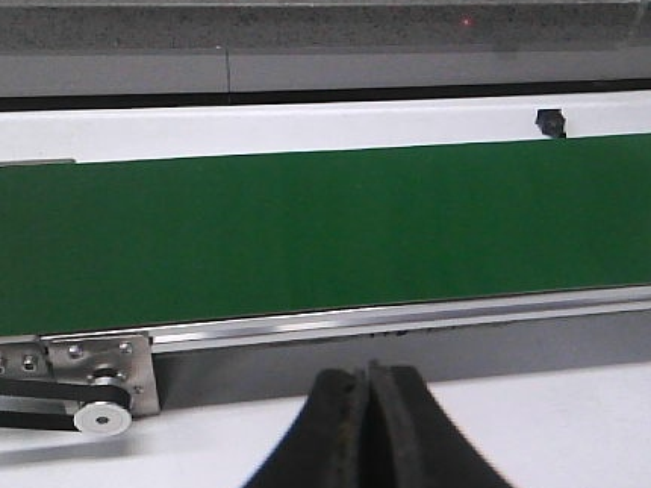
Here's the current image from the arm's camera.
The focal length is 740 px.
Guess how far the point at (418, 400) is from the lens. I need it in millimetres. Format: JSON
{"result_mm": 105}
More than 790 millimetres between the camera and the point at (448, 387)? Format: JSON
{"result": false}
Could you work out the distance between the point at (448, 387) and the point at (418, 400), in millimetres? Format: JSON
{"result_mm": 354}
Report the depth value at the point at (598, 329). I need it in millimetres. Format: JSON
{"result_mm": 483}
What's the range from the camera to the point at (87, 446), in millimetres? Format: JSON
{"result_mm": 413}
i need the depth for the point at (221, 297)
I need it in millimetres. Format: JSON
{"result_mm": 404}
